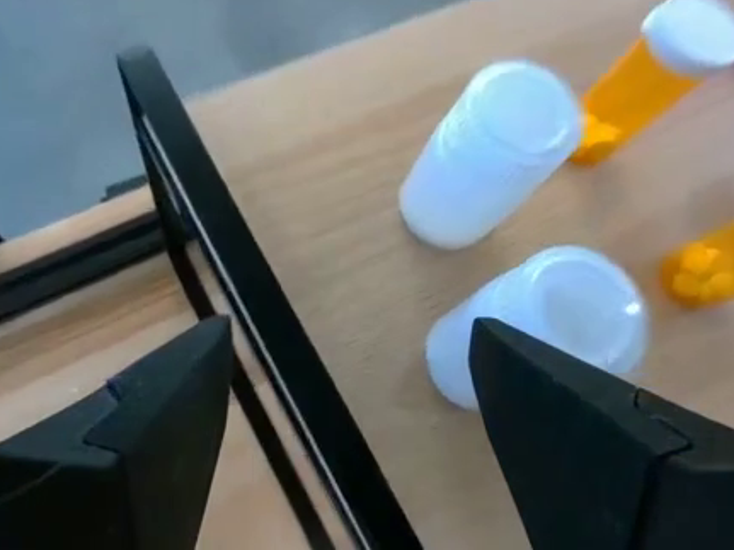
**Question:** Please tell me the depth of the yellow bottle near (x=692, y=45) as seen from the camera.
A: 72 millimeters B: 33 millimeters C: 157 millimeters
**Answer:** C

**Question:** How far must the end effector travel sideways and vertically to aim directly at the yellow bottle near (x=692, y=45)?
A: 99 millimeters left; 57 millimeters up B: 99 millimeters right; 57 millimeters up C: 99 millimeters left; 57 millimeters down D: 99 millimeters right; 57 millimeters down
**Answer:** B

